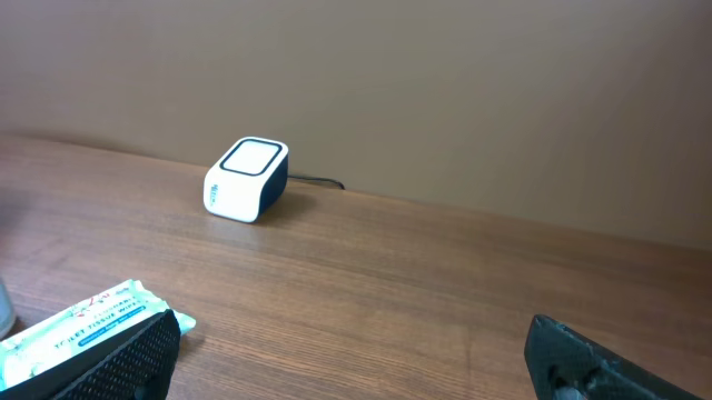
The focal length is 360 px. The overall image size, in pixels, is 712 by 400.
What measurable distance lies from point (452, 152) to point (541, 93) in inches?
6.02

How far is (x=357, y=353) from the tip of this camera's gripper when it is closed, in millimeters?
248

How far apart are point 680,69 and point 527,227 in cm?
29.0

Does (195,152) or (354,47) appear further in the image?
(195,152)

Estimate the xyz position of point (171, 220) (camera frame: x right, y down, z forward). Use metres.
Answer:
(-0.248, 0.030, 0.493)

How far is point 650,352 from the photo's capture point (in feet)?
1.181

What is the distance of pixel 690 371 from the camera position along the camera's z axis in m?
0.344

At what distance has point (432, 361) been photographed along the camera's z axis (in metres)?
0.321

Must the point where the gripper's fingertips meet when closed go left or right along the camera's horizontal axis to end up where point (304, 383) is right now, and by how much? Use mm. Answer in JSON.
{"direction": "left", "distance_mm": 39}

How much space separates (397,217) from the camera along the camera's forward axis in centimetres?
57.1

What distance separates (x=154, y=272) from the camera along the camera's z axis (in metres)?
0.392

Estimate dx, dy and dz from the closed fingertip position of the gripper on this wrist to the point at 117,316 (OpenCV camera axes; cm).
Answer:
(-18.3, 5.7, 18.4)

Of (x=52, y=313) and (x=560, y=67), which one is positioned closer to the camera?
(x=52, y=313)

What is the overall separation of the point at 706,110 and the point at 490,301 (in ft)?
1.391

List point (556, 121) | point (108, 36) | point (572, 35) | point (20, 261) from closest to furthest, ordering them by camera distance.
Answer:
point (20, 261), point (572, 35), point (556, 121), point (108, 36)

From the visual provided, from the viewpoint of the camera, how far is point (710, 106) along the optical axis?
0.495 m

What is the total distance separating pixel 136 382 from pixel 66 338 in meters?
0.243

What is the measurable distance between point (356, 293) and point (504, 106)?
36.5cm

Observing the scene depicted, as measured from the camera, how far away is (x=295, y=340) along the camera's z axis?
0.326m

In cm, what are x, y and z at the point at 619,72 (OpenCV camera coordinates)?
(37.1, -17.6, 49.8)

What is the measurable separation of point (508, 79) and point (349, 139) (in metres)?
0.261

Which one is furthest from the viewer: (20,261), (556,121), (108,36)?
(108,36)

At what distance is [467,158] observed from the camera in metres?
0.589

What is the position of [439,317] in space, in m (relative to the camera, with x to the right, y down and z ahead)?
(0.090, 0.123, 0.374)

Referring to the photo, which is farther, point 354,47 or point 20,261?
point 354,47

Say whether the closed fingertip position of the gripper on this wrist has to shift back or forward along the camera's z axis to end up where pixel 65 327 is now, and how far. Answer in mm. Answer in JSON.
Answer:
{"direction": "forward", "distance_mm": 166}

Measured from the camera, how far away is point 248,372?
0.955 feet
